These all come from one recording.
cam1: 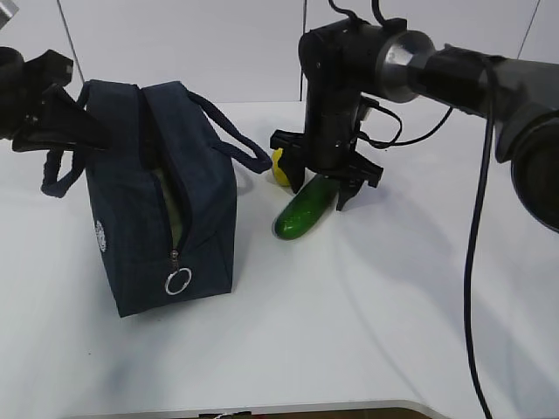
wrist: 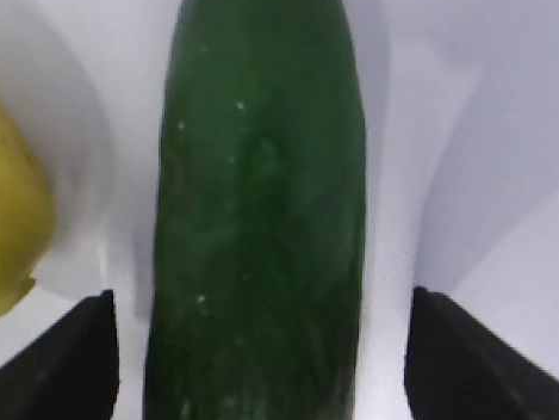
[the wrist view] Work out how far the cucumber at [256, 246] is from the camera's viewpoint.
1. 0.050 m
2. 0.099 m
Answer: 2
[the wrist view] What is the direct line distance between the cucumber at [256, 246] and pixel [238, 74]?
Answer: 0.029 m
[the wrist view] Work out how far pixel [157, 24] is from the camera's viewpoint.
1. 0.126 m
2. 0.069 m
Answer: 1
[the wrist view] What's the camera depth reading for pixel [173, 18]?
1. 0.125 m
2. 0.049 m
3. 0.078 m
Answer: 1
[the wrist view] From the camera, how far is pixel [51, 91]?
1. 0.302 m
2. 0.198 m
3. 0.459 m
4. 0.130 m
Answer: 4
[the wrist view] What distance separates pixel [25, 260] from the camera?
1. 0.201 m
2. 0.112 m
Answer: 2
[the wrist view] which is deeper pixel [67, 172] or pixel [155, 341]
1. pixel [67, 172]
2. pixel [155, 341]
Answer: 1
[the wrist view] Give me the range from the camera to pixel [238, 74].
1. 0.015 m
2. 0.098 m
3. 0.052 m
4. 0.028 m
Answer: 2
